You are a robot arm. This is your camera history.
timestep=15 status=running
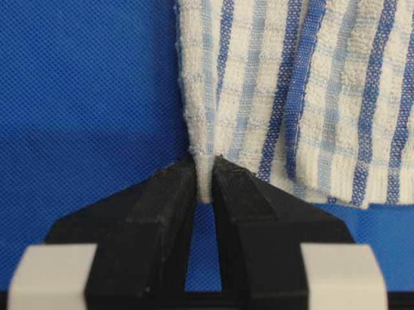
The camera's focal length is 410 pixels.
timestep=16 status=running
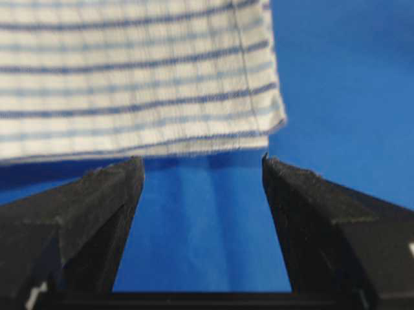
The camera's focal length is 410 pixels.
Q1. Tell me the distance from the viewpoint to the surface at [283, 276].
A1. ~22.7 cm

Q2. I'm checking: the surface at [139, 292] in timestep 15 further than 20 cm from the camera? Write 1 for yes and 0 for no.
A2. 0

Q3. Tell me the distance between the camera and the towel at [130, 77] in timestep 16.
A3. ~23.7 cm

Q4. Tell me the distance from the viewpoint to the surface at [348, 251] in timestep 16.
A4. ~8.7 cm

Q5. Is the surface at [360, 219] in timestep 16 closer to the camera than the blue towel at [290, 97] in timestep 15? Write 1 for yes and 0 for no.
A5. 1

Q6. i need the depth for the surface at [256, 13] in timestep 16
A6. ~24.5 cm

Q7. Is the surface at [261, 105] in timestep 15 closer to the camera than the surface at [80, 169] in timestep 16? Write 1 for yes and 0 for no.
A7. 1

